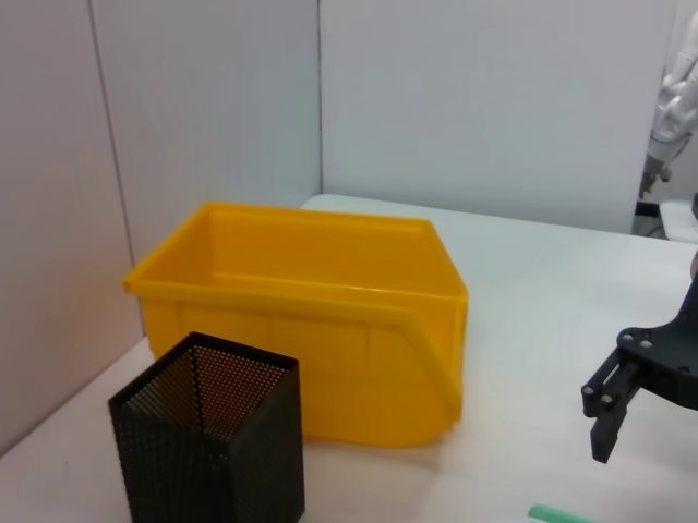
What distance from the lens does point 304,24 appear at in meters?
0.794

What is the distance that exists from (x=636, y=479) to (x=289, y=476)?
229 millimetres

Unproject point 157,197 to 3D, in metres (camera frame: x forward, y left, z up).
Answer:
(0.571, 0.158, 0.057)

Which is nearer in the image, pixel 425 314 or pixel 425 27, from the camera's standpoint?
pixel 425 314

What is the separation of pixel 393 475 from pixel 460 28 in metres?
0.550

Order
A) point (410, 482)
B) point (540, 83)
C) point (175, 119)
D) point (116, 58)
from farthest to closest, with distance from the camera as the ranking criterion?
1. point (540, 83)
2. point (175, 119)
3. point (116, 58)
4. point (410, 482)

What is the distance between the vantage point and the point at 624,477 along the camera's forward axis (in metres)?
0.438

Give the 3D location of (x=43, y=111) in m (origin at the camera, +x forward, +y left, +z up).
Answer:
(0.440, 0.196, 0.100)

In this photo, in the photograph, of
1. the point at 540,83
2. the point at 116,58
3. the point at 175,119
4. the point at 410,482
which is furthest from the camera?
the point at 540,83

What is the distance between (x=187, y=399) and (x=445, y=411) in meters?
0.162

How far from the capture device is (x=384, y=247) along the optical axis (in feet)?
1.700

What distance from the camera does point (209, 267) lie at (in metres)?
0.540

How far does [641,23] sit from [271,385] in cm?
60.5

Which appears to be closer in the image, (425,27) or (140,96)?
(140,96)

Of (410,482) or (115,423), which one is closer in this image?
(115,423)

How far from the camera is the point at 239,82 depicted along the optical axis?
67.1 centimetres

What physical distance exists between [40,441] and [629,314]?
1.662 feet

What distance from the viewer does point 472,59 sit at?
2.606 feet

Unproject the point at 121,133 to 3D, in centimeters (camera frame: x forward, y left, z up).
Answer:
(51.5, 17.0, 10.1)

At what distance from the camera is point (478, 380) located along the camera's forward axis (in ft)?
1.742

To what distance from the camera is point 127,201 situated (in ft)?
1.753

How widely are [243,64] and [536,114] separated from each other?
1.166 ft

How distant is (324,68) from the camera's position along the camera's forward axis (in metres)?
0.850
